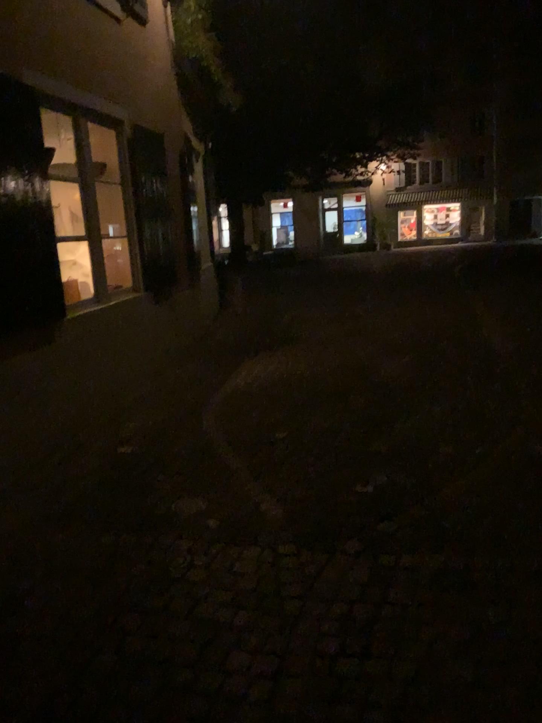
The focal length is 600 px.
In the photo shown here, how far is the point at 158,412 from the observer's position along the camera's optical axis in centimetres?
457

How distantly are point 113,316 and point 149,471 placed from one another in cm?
171

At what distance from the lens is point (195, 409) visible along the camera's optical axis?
464cm

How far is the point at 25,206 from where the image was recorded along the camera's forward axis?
141 inches

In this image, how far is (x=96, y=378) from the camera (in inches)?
179

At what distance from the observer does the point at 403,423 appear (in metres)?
4.09

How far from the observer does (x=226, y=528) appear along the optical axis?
9.54 ft

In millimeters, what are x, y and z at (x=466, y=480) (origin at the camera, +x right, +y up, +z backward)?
(1039, -670, -3195)

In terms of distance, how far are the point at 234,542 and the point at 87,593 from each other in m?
0.67

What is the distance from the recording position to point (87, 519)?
3020 mm

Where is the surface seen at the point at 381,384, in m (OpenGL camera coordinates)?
(0.92, -0.25, -4.96)

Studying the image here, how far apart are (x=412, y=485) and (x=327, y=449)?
71 centimetres

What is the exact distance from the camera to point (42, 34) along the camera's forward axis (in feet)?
12.7

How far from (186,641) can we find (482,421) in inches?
103

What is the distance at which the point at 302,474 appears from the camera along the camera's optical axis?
3.45 meters

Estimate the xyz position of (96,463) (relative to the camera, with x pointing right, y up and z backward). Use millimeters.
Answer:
(-1069, -674, -3707)
